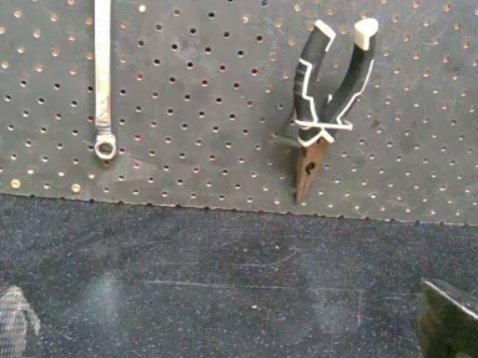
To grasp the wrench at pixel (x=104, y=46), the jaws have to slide left.
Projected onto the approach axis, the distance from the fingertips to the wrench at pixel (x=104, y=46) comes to 0.235 metres.
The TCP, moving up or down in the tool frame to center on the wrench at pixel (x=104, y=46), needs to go 0.014 metres up.
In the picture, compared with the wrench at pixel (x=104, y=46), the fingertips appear lower.
